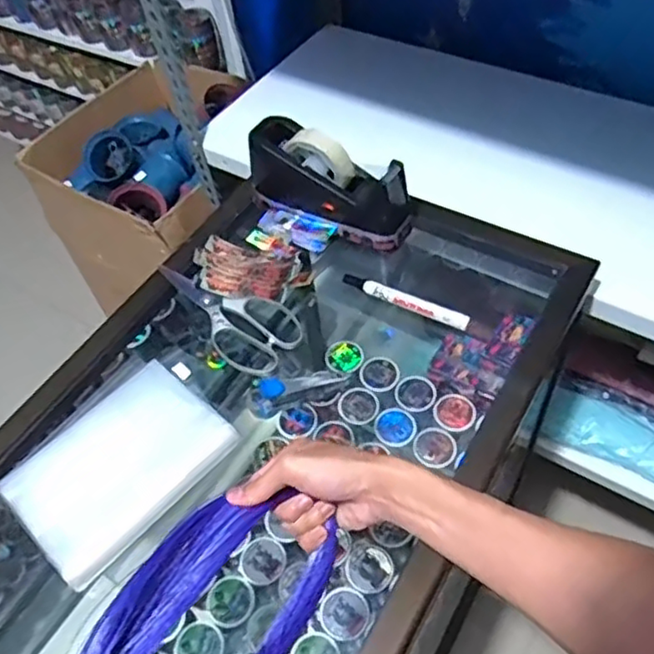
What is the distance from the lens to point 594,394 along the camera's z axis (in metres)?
1.094

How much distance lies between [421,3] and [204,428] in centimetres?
84.6

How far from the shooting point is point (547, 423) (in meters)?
1.077

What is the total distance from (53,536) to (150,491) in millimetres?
89

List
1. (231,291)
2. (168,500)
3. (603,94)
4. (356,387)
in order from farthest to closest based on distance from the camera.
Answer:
(603,94) > (356,387) > (231,291) > (168,500)

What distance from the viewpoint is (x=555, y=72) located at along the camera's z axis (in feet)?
3.511

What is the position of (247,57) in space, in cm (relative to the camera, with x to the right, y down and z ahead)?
(-17.1, -57.8, 137.0)

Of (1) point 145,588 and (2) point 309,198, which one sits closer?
(1) point 145,588

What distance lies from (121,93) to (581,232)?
0.938m

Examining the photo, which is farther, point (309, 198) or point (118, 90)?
point (118, 90)

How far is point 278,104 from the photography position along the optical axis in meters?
1.088

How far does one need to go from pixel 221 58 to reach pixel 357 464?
1.153 meters

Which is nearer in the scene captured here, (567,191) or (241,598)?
(241,598)

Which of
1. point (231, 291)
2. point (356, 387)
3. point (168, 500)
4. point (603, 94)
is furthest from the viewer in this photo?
point (603, 94)

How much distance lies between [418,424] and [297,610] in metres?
0.403

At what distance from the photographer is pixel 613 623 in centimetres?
37.2

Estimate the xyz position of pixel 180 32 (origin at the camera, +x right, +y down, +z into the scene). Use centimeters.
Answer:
(-30.3, -61.0, 131.6)

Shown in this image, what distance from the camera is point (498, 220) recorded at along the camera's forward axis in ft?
3.305

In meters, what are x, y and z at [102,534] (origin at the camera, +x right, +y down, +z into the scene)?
(-0.201, 0.185, 0.577)

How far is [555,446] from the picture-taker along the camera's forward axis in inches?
42.43

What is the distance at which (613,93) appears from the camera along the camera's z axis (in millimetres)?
1025

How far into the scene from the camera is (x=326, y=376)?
3.008ft

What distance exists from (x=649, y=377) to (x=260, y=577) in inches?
28.87
